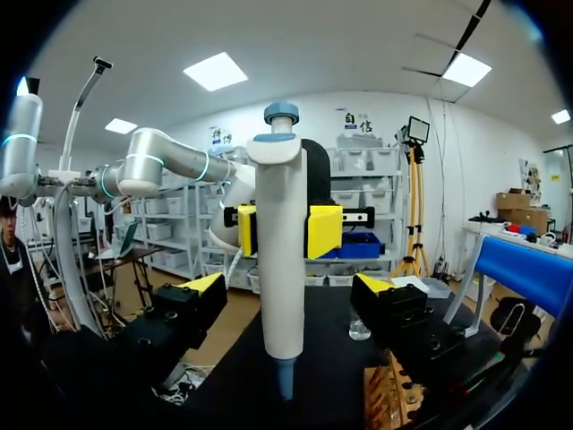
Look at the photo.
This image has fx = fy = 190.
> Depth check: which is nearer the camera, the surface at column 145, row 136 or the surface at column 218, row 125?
the surface at column 145, row 136
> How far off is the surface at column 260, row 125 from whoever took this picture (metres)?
approximately 2.48 meters
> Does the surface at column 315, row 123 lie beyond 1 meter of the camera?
yep
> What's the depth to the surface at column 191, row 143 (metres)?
approximately 2.79 meters
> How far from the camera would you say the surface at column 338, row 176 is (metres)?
approximately 1.75 meters
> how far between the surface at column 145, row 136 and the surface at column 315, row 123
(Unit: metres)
approximately 2.28 meters
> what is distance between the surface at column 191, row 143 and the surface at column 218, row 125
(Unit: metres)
approximately 0.60 meters
